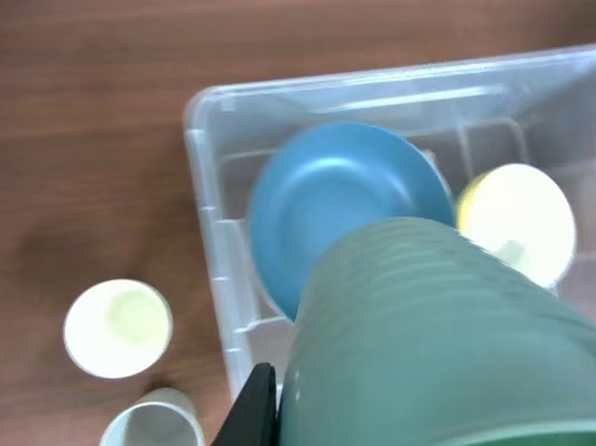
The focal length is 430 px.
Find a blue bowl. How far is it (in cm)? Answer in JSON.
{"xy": [348, 176], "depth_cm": 42.8}
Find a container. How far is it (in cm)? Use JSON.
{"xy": [545, 110], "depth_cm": 45.0}
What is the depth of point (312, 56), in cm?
46.8
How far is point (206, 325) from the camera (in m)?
0.424
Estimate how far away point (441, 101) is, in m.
0.397
